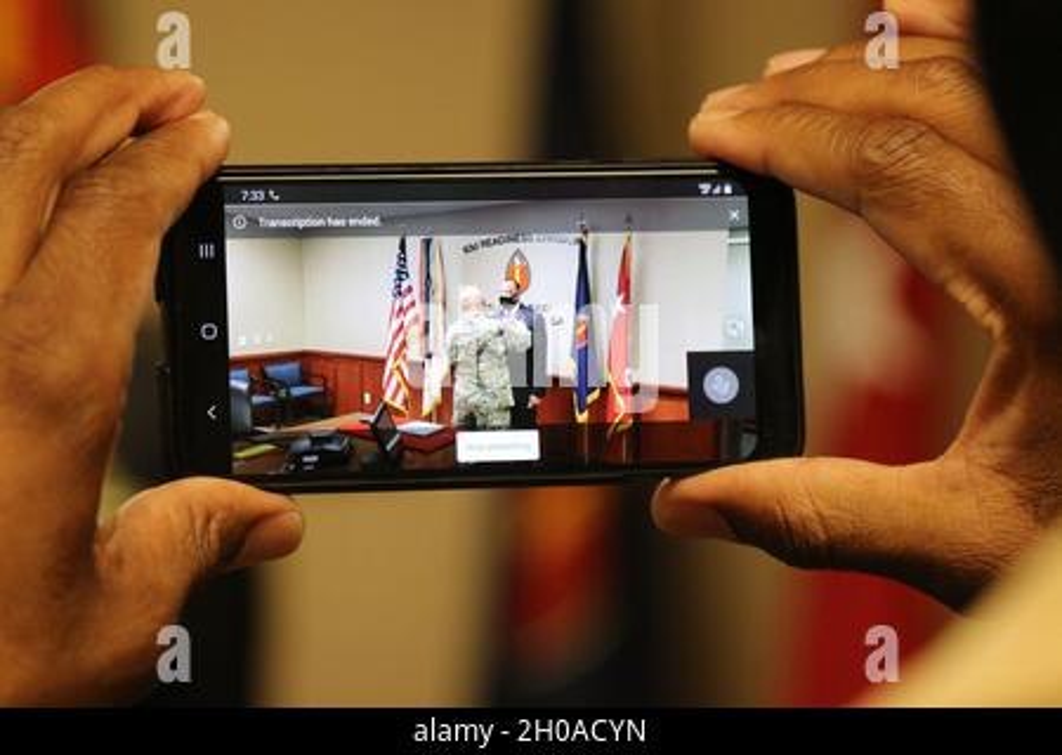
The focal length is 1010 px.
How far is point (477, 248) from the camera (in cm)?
24.3
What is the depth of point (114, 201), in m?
0.233
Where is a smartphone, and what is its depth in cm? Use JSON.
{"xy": [477, 324], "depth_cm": 25.1}
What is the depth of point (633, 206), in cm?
24.9
